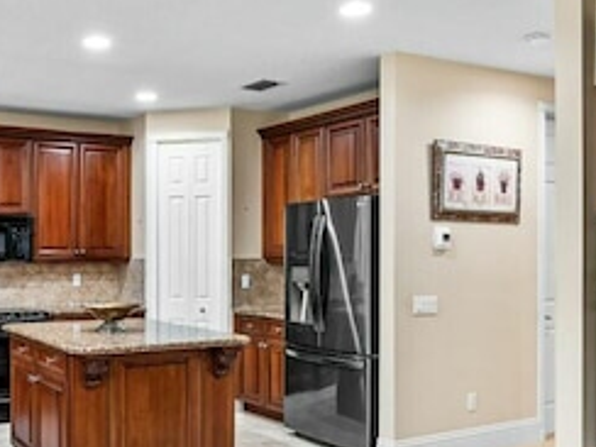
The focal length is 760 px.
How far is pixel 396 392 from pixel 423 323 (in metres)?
0.46

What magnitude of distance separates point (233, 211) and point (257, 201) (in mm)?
251

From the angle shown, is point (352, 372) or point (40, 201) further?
point (40, 201)

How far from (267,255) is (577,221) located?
284 cm

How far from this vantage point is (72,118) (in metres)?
6.35

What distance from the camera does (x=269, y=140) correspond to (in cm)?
609

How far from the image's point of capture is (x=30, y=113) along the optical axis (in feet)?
20.0

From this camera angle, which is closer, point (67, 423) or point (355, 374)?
point (67, 423)

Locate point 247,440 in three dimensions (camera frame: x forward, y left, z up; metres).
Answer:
(5.13, 0.36, -1.48)

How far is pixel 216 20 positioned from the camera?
396 centimetres

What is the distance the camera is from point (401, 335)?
4.74 m

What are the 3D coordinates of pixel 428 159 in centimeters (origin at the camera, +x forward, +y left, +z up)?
(489, -75, 38)

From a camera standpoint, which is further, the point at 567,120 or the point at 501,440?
the point at 501,440

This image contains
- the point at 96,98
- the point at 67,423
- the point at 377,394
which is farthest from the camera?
the point at 96,98

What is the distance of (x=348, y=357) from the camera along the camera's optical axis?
487 cm

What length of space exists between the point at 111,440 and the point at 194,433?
50 cm

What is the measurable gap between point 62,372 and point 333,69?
2704 mm

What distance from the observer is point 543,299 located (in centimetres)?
554

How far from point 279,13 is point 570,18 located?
130 cm

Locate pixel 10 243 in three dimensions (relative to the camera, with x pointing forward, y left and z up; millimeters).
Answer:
(5757, 2306, -155)

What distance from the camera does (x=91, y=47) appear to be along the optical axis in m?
4.32

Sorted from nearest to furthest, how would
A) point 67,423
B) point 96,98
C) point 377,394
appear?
1. point 67,423
2. point 377,394
3. point 96,98

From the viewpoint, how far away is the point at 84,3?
3.57 m
